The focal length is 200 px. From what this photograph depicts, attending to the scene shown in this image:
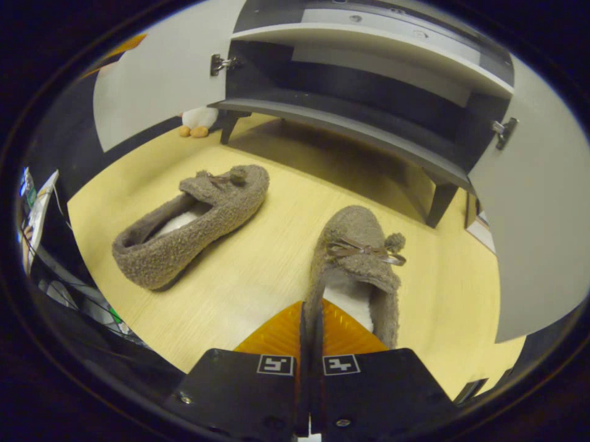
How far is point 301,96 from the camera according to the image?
0.35 meters

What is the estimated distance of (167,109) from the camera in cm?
20.8

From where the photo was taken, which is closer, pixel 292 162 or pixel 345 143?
pixel 292 162

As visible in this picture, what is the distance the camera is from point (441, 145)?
263mm

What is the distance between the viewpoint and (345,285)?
6.33 inches

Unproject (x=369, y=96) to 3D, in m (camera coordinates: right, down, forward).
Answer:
(0.165, -0.336, 0.349)

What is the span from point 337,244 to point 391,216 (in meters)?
0.16

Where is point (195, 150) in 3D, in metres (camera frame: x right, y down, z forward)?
(-0.214, -0.169, 0.354)

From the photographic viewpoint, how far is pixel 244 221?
0.22 meters

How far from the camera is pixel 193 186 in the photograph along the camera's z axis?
17.3 cm

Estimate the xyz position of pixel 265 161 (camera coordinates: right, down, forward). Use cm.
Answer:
(-5.5, -12.0, 33.6)

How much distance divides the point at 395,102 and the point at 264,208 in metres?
0.40

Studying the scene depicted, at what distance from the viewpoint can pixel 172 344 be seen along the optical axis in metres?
0.12

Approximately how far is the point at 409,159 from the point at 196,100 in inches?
13.64

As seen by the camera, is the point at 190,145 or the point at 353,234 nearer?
the point at 353,234

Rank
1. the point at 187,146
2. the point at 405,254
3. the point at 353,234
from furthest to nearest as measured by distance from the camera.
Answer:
the point at 187,146 > the point at 405,254 > the point at 353,234

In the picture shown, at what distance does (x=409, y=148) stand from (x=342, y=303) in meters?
0.22

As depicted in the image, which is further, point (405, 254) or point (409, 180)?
point (409, 180)

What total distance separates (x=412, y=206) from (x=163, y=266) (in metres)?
0.36

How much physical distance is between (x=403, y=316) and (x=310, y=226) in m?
0.16

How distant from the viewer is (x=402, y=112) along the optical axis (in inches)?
13.32

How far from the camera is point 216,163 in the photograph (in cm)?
32.4

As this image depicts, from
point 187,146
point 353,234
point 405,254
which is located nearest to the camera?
point 353,234
